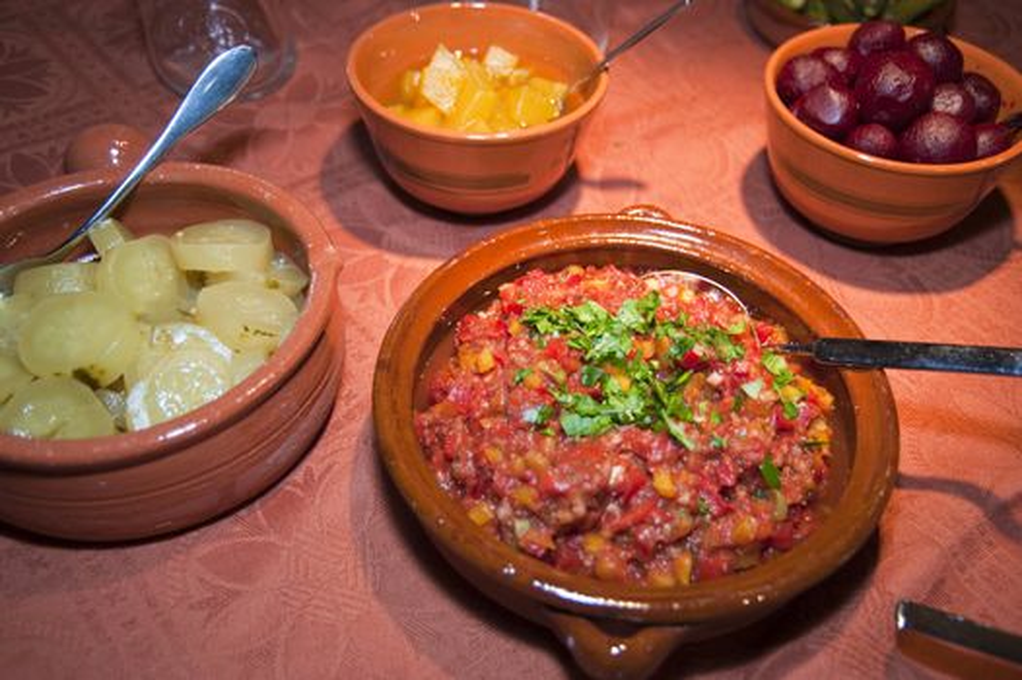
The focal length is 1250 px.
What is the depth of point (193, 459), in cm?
45.4
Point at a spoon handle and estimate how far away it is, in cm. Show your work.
Pixel: (181, 123)
Edge pixels: (65, 253), (251, 49)
Apparent span = sqrt((251 - 65)^2 + (253 - 49)^2) = 276 px
True span ≈ 12.3 cm
Depth = focal length * true span / apparent span = 1250 * 12.3 / 276 = 55.7 cm
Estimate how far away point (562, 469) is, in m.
0.460
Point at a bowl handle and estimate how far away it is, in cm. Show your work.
Pixel: (105, 148)
Edge pixels: (65, 156), (148, 140)
Apparent span = sqrt((148 - 65)^2 + (156 - 140)^2) = 85 px
True span ≈ 3.8 cm
Depth = focal length * true span / apparent span = 1250 * 3.8 / 85 = 55.9 cm
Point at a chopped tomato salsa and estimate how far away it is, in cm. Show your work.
Pixel: (626, 426)
Edge pixels: (432, 383), (824, 473)
Apparent span = sqrt((824 - 432)^2 + (473 - 383)^2) = 402 px
True span ≈ 15.4 cm
Depth = focal length * true span / apparent span = 1250 * 15.4 / 402 = 47.9 cm
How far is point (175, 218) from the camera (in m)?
0.544
